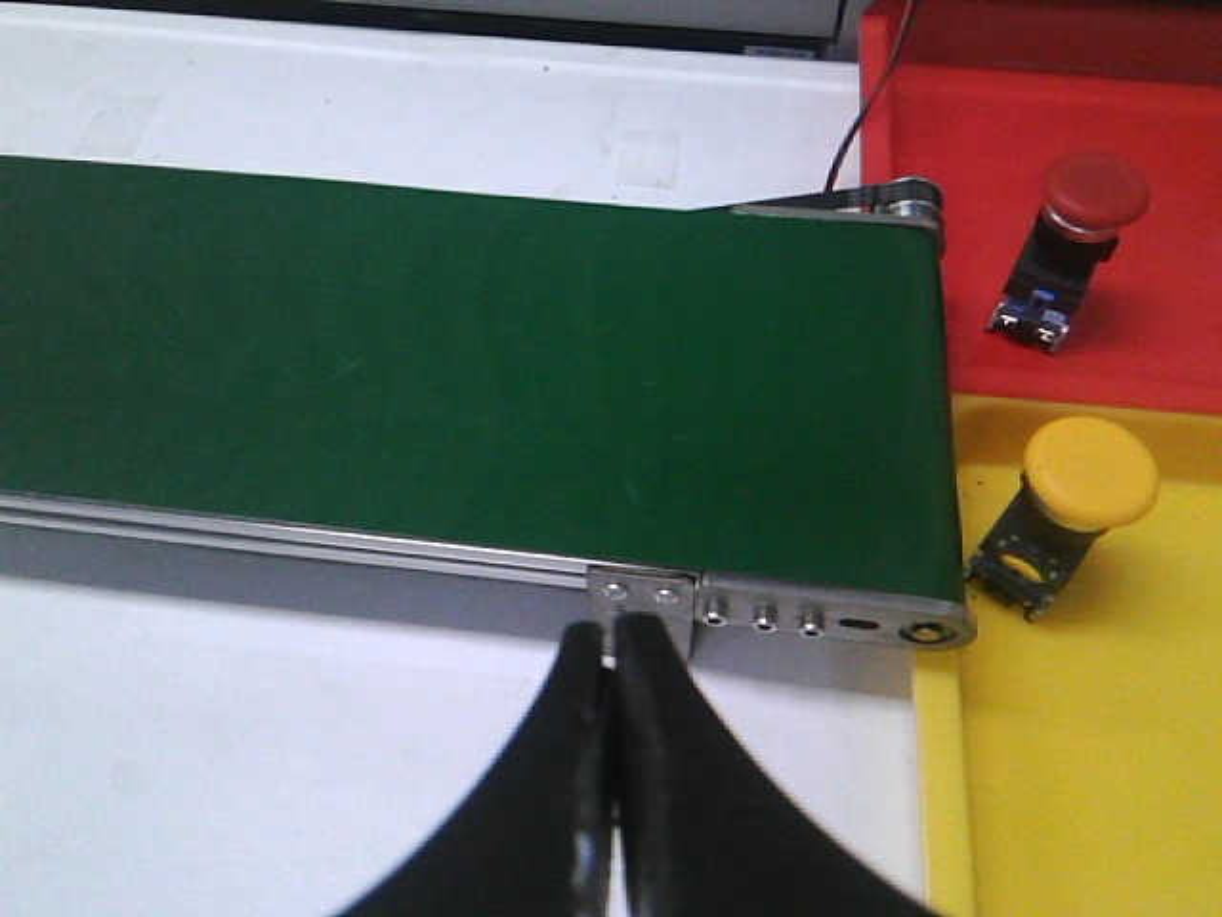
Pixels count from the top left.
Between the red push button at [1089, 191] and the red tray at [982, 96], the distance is 172 mm.
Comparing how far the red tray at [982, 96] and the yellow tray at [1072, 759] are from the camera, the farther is the red tray.
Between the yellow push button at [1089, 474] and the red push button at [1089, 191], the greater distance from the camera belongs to the red push button.
